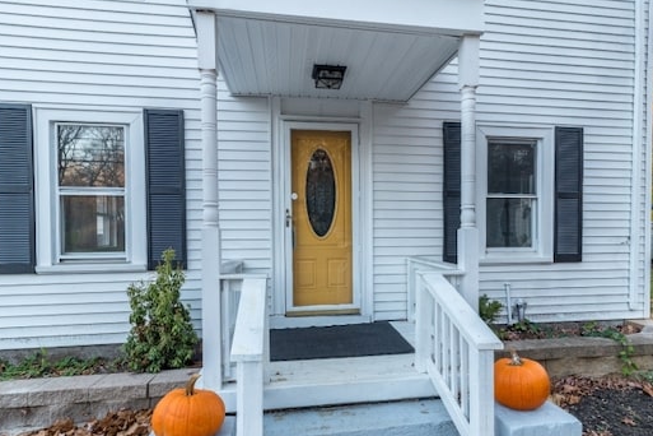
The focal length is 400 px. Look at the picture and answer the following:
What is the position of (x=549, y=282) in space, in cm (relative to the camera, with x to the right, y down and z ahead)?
(234, 68, 407)

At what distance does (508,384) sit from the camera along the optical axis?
6.54ft

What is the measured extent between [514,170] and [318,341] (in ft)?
8.89

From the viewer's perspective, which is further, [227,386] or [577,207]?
[577,207]

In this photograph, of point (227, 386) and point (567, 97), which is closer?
point (227, 386)

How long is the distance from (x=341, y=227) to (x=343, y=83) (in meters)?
1.32

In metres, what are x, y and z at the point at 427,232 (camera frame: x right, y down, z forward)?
(1.01, 0.15, 3.93)

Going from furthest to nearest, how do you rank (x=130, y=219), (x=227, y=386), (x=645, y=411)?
(x=130, y=219)
(x=645, y=411)
(x=227, y=386)

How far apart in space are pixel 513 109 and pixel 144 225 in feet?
12.3

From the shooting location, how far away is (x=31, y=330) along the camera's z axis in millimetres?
3399

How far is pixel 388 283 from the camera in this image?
3849 mm

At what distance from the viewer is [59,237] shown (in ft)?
11.4

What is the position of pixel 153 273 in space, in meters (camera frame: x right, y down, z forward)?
(-1.53, 0.50, 3.54)

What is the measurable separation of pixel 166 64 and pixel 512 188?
140 inches

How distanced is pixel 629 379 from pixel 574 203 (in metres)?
1.73

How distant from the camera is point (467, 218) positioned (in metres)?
2.64

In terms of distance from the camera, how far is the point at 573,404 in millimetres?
2846

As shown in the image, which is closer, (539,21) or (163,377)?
(163,377)

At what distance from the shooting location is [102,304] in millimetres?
3485

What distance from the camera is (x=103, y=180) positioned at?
11.8 ft

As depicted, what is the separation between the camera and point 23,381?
275 cm

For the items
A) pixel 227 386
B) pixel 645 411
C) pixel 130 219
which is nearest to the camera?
pixel 227 386

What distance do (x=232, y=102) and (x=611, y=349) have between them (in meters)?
3.96
